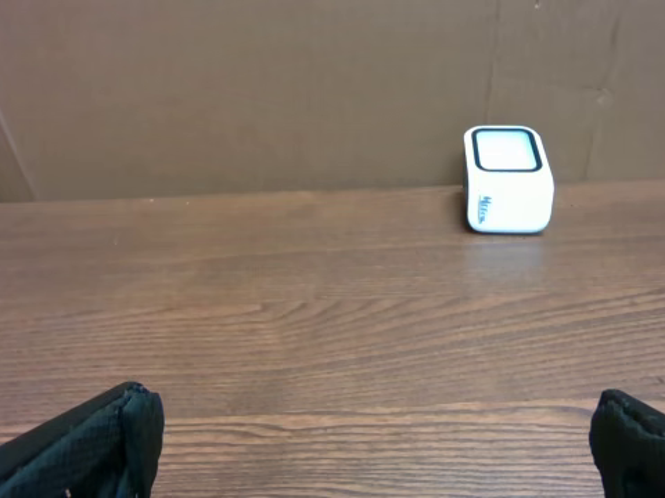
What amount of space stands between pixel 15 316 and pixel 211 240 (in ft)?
0.621

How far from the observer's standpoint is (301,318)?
0.385m

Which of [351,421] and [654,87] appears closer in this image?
[351,421]

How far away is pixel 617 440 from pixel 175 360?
327 millimetres

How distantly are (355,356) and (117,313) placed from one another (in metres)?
0.221

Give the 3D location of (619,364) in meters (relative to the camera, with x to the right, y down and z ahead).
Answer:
(0.209, 0.084, 0.308)

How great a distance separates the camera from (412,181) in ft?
2.047

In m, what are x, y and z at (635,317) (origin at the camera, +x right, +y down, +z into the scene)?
(0.251, 0.057, 0.350)

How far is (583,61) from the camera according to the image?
0.528 m

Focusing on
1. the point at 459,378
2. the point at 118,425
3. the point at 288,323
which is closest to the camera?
the point at 118,425

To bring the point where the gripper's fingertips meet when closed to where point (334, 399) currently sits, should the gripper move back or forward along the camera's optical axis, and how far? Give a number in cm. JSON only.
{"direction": "forward", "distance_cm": 21.3}

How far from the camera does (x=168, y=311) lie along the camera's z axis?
0.411 m

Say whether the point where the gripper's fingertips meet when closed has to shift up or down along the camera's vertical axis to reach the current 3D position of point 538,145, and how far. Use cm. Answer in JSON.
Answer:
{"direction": "up", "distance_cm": 15.2}

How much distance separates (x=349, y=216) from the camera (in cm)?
54.9

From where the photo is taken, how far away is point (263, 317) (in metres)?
0.391

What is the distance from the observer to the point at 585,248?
446 mm

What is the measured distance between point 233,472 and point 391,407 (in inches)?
4.11

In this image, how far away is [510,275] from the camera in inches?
16.35

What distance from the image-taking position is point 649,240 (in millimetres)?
452

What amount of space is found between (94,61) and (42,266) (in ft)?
0.885

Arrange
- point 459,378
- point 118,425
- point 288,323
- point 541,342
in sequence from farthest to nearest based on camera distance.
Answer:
1. point 288,323
2. point 541,342
3. point 459,378
4. point 118,425

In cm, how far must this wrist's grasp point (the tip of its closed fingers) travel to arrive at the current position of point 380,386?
22.9

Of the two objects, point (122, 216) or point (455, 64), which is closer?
point (455, 64)

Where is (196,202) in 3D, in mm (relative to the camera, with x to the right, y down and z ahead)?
(-180, -62, 619)

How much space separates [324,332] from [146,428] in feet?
0.900

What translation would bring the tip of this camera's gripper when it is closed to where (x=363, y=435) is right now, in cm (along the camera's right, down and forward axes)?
(1.2, 8.3, 18.6)

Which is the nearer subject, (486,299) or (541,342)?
(541,342)
